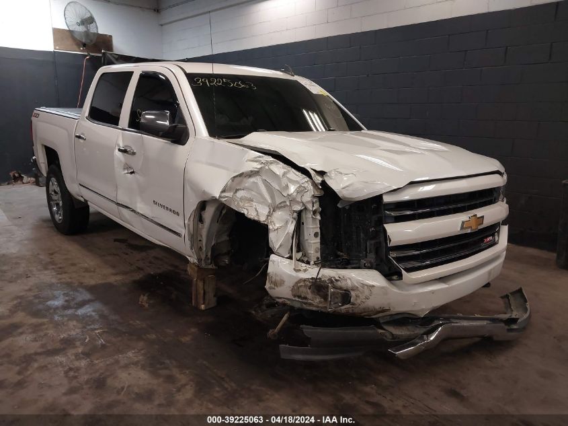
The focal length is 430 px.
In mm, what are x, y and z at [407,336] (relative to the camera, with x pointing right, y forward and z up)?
(691, 2391, -687)

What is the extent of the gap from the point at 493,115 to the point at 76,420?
5.45m

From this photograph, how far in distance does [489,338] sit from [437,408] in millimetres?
990

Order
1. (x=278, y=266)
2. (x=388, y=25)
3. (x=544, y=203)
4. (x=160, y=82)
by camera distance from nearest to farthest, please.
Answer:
(x=278, y=266) → (x=160, y=82) → (x=544, y=203) → (x=388, y=25)

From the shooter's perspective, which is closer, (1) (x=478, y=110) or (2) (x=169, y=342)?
(2) (x=169, y=342)

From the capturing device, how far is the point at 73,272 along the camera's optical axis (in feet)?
14.3

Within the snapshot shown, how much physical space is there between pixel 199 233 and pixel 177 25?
9.56m

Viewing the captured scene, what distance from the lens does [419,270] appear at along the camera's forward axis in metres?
2.40

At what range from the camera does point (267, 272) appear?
240 cm

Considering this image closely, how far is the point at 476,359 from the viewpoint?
2969 millimetres

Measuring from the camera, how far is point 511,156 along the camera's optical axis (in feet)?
17.7

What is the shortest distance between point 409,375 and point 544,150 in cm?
377

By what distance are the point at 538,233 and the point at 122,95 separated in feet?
16.6

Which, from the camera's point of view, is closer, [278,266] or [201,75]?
[278,266]

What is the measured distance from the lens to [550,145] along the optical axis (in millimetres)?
5086

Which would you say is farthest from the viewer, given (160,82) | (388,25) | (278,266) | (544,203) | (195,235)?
(388,25)

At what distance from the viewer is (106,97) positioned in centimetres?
440

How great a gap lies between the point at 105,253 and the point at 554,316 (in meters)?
4.56

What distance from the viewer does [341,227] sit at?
2373mm

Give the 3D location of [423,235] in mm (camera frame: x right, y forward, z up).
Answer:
(760, 2338, -125)

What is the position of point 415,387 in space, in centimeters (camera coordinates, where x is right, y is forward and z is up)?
(81, 264, -108)

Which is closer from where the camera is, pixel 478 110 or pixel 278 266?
pixel 278 266

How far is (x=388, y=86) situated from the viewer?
21.0 ft
